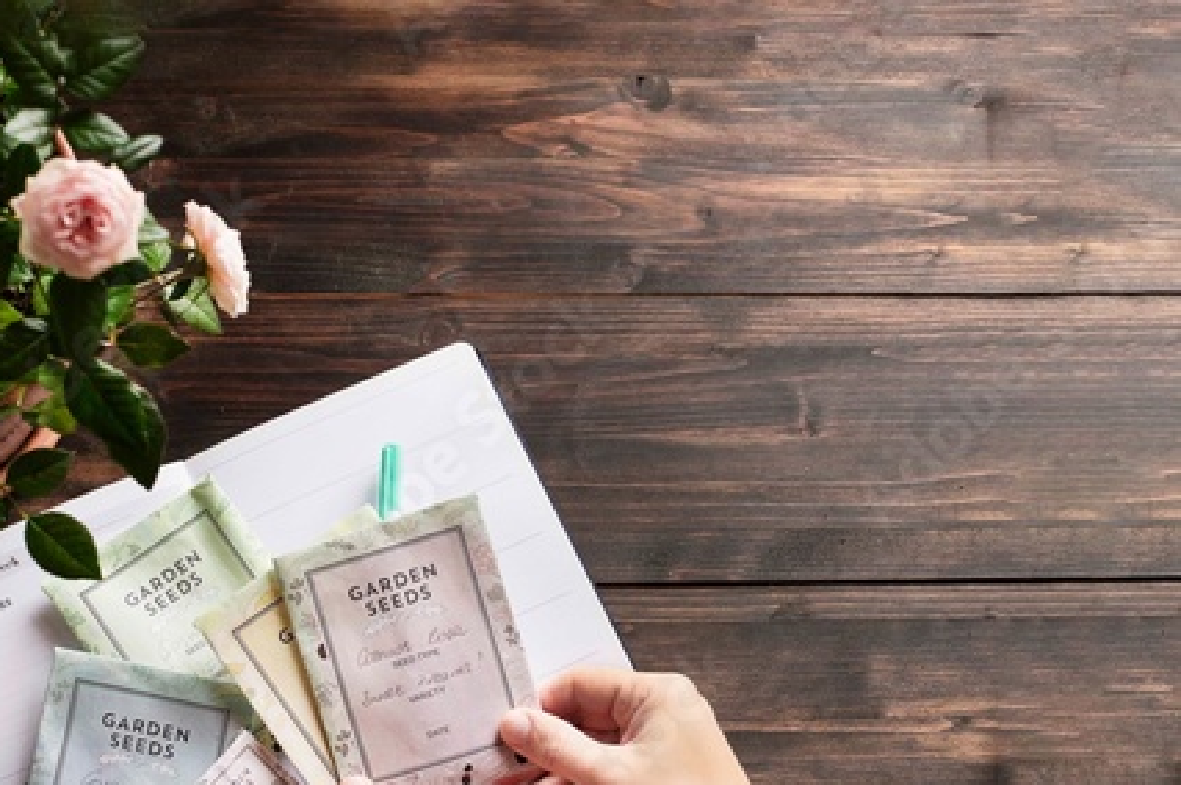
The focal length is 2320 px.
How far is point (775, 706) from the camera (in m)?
1.11
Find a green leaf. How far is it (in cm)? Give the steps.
Location: (117, 418)
Edge pixels: (76, 363), (156, 476)
Apparent span = √((156 − 76)² + (476 − 363)²) = 138 px
Physical span ≈ 5.0 cm
Distance = focal length × physical span ÷ apparent span = 2320 × 5.0 ÷ 138 = 84.1 cm
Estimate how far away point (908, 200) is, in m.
1.15
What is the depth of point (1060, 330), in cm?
114.6
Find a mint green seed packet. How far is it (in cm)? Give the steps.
Location: (164, 581)
Edge pixels: (84, 645), (244, 521)
Apparent span = √((244 − 84)² + (645 − 521)²) = 202 px
Physical span ≈ 9.4 cm
Distance = focal length × physical span ÷ apparent span = 2320 × 9.4 ÷ 202 = 108.0 cm
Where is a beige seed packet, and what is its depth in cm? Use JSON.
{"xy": [410, 650], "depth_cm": 107.2}
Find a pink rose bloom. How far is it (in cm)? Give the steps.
Location: (78, 216)
Edge pixels: (12, 205), (142, 222)
Apparent span = √((142 − 12)² + (222 − 205)²) = 131 px
Physical span ≈ 4.6 cm
Distance = focal length × physical span ÷ apparent span = 2320 × 4.6 ÷ 131 = 81.5 cm
